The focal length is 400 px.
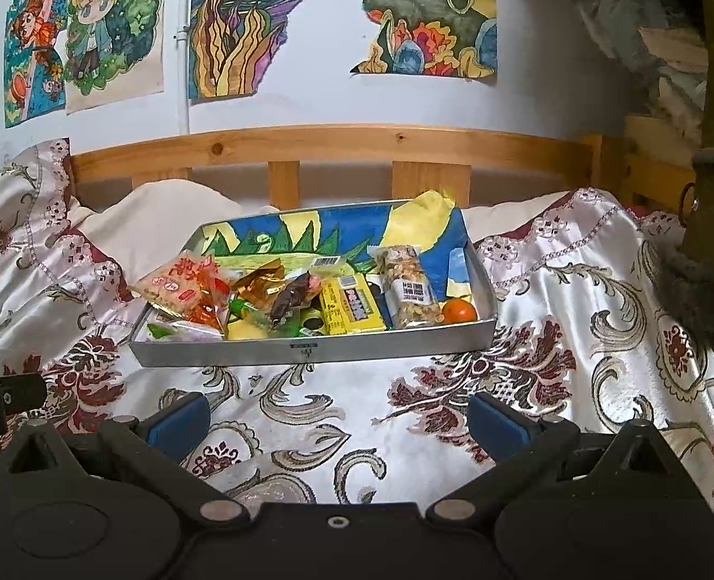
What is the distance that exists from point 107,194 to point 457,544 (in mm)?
778

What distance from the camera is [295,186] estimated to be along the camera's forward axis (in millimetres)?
590

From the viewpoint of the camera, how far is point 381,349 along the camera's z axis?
1.107 ft

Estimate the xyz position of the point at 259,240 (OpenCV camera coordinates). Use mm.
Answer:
(-132, -68, 529)

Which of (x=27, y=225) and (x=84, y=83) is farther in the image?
(x=84, y=83)

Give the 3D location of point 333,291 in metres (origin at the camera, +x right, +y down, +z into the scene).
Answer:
(-0.023, 0.002, 0.391)

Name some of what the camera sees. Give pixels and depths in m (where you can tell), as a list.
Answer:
- orange packet (180, 284): 0.396 m
- wooden headboard (334, 146): 0.558 m
- clear nut pack (409, 287)
- silver metal tray (313, 351): 0.339 m
- yellow box (353, 305): 0.371 m
- small orange ball (460, 312): 0.338 m

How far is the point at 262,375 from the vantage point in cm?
34.4

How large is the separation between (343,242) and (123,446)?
45.1 cm

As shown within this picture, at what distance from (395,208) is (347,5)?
35.8cm

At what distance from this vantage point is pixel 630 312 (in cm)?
29.1

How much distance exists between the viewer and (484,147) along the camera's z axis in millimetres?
540

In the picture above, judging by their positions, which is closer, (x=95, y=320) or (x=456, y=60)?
(x=95, y=320)

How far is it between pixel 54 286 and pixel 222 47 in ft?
1.538

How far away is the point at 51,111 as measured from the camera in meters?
0.606

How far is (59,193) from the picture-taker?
51.7 cm

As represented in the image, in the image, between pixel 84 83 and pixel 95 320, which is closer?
pixel 95 320

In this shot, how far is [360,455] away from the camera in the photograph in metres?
0.229
